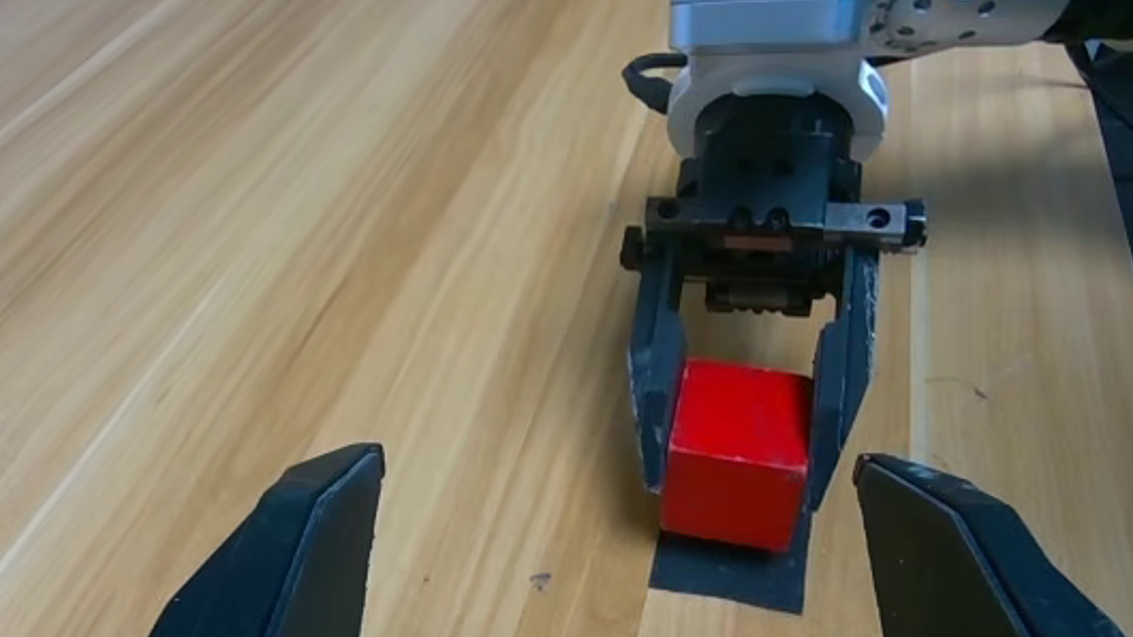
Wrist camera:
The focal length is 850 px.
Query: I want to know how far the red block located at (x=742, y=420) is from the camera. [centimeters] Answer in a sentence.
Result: The red block located at (x=742, y=420) has a depth from the camera of 24.9 cm.
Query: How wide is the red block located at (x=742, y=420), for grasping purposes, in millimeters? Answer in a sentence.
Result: Width-wise, the red block located at (x=742, y=420) comes in at 39 mm.
